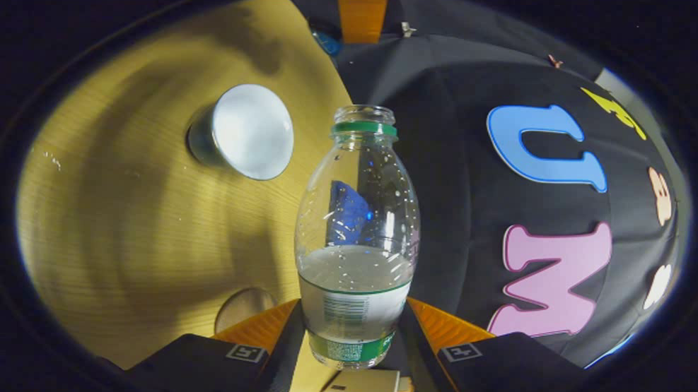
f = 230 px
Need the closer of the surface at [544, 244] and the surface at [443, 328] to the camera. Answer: The surface at [443, 328].
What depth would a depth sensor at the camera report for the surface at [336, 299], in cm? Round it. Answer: 10 centimeters.
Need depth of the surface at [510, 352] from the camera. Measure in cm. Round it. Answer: 5 centimeters.
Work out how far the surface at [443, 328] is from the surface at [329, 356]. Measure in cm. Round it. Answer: 7 centimeters.
